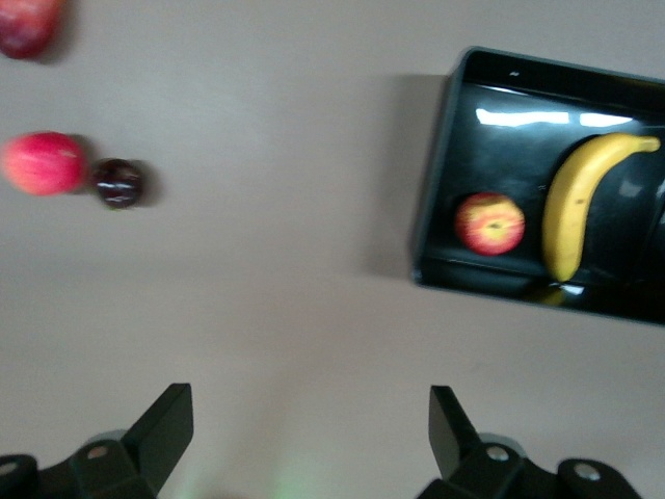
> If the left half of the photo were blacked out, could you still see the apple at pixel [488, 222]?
yes
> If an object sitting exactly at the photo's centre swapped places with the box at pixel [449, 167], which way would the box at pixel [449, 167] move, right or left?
left
